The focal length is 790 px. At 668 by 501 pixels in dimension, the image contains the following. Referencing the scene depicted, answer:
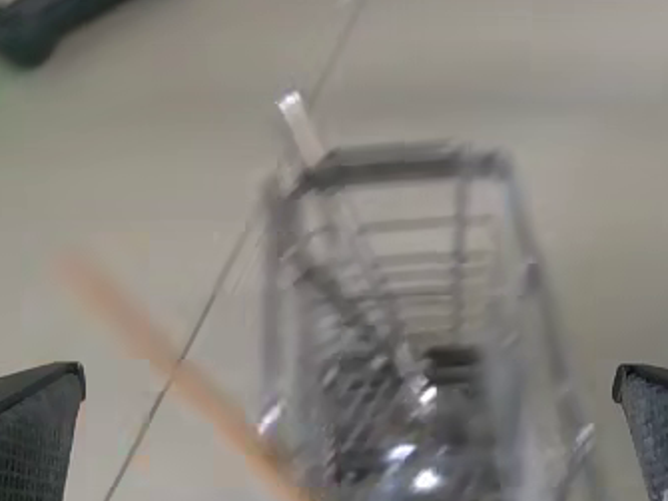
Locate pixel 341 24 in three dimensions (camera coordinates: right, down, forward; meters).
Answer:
(0.006, -0.197, 0.717)

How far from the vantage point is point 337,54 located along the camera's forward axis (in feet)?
2.209

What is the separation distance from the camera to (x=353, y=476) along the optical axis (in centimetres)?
35.2

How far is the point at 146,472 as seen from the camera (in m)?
0.377

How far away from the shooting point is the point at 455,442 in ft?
1.204

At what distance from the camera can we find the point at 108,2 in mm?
766

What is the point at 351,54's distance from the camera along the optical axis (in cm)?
67.1

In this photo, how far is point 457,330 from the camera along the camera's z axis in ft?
1.358

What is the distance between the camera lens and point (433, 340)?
408 mm

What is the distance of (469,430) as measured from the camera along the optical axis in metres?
0.372
